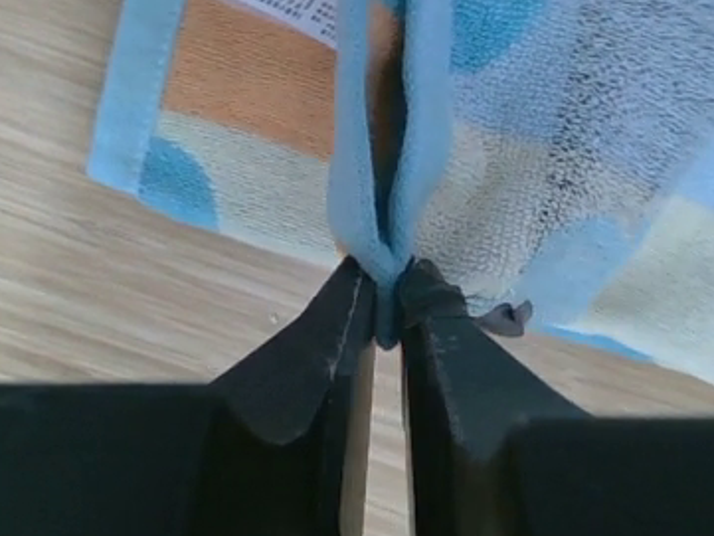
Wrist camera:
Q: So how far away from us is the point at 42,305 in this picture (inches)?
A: I'd say 9.8in.
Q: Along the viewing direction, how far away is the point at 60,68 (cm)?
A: That's 21.5cm.
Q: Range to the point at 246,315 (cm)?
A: Roughly 24.5cm.
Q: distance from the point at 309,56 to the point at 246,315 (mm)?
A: Roughly 85mm.
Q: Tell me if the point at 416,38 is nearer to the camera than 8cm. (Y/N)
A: N
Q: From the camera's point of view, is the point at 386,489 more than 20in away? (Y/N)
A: N
